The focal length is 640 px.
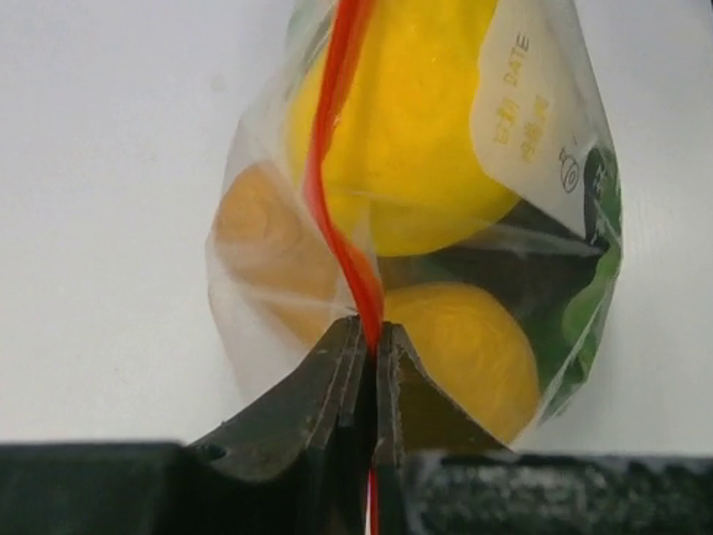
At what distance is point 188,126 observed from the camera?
0.451 meters

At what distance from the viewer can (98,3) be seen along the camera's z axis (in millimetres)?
529

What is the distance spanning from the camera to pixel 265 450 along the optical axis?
0.248 ft

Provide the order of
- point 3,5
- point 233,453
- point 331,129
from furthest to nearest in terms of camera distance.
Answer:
point 3,5
point 331,129
point 233,453

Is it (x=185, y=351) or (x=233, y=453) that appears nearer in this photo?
(x=233, y=453)

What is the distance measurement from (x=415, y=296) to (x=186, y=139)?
1.082ft

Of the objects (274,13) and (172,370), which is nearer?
(172,370)

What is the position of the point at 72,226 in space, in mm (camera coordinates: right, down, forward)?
(-185, -27, 426)

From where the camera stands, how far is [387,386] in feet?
0.326

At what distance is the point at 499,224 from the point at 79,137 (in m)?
0.391

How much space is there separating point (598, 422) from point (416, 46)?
0.806ft

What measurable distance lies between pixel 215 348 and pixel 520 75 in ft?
0.879

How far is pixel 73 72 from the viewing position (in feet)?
1.621

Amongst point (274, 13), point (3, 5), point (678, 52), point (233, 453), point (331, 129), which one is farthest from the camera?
point (3, 5)

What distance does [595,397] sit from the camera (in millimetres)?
323

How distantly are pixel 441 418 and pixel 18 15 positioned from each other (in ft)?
1.912

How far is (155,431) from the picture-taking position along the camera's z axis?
352 millimetres

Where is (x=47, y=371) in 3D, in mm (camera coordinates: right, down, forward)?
(-179, 60, 379)

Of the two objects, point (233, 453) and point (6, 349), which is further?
point (6, 349)

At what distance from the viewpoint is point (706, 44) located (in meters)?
0.417

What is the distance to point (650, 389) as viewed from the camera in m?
0.321

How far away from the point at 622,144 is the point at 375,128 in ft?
0.994

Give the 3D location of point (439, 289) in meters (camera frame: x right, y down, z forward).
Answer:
(0.022, 0.006, 0.162)
